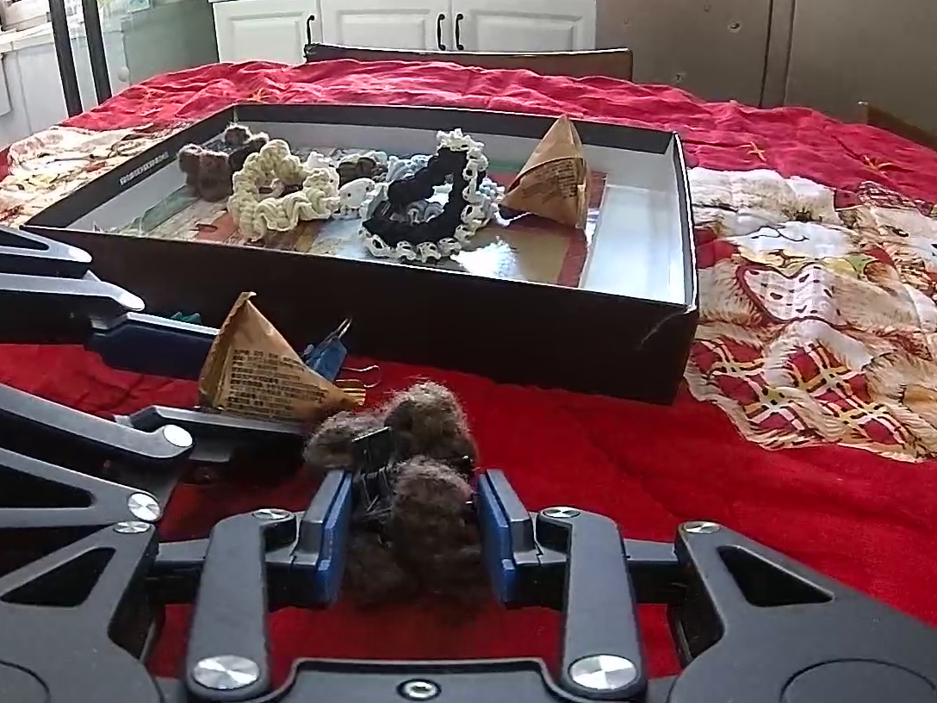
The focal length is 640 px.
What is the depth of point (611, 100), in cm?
54.2
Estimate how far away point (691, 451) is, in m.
0.199
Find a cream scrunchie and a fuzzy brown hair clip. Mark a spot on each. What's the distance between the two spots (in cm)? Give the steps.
Cream scrunchie: pixel (260, 213), depth ≈ 31.8 cm
Fuzzy brown hair clip: pixel (409, 454), depth ≈ 14.4 cm
Offset in the image plane ≈ 11.8 cm
Depth offset = 31.8 - 14.4 = 17.4 cm
Straight-line distance = √(offset in the image plane² + depth offset²) = √(11.8² + 17.4²) = 21.0 cm
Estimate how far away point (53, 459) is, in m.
0.128
